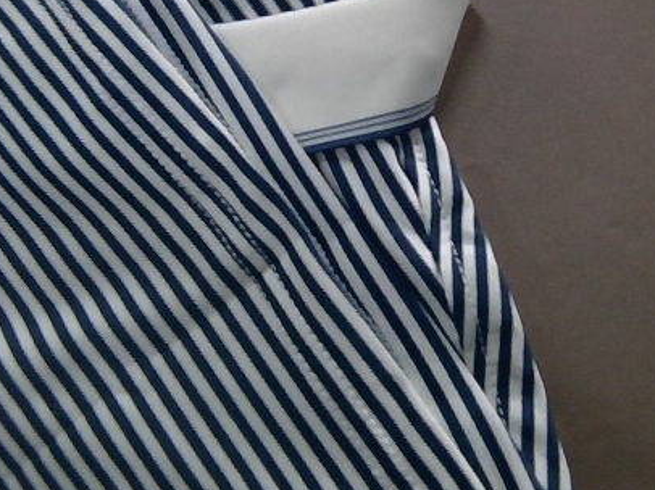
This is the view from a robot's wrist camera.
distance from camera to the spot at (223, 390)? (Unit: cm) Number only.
20.0
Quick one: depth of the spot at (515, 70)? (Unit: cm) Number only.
20.2
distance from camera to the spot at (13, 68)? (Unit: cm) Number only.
21.8
